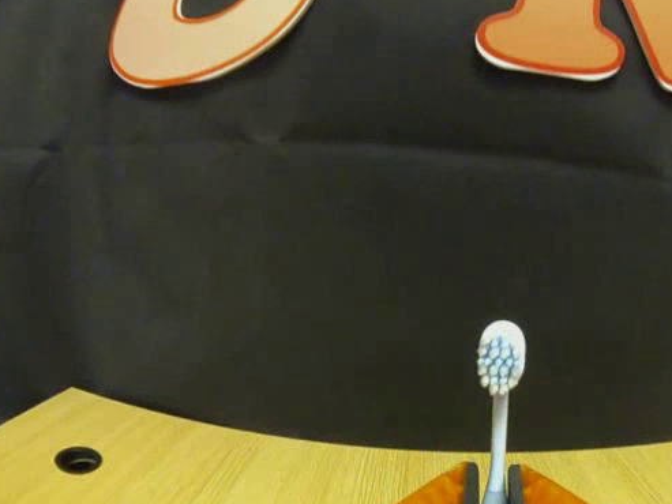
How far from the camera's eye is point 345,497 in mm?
332

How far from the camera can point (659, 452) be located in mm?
328

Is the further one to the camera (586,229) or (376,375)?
(376,375)

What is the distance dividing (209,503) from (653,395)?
1.483 feet

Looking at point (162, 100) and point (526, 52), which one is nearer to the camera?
point (526, 52)

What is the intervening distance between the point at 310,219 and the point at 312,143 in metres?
0.07

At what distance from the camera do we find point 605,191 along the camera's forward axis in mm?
310

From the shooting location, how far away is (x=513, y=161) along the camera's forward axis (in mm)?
327

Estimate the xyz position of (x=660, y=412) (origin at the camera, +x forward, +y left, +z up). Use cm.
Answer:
(33.8, -33.0, -19.9)

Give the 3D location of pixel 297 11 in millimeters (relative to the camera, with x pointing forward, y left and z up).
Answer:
(346, 55, 245)

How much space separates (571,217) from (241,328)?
0.33 metres

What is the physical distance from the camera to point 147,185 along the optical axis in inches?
16.33

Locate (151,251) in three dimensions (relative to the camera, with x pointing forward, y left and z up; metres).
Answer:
(0.427, 0.194, 0.003)

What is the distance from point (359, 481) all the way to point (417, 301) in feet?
0.66

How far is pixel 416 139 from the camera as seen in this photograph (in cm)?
34.4

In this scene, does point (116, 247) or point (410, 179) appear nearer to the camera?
point (410, 179)

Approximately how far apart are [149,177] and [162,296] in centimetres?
13.4

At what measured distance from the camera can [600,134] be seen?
0.30 meters

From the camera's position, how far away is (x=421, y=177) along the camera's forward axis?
34.9 centimetres

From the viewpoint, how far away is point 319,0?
0.34 metres

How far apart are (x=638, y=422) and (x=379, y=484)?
0.28 metres
